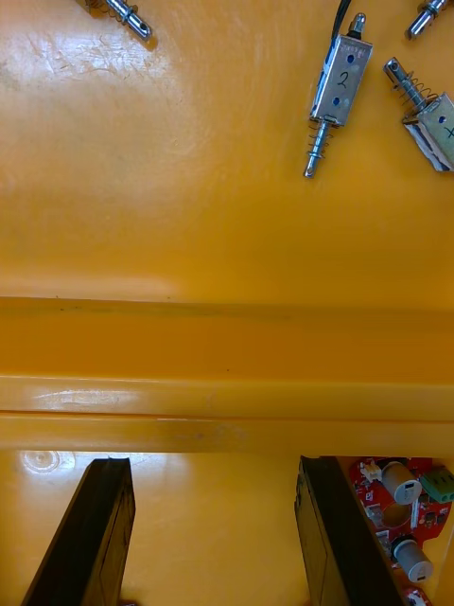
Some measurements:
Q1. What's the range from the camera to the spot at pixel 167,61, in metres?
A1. ~0.154 m

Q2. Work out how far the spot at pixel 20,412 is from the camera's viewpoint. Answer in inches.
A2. ~5.1 in

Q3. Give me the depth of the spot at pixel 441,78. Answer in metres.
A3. ~0.155 m

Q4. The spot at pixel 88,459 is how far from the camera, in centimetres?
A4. ~20.9 cm

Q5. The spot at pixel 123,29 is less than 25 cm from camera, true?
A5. yes

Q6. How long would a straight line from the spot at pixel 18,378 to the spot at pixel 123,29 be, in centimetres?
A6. ~14.2 cm

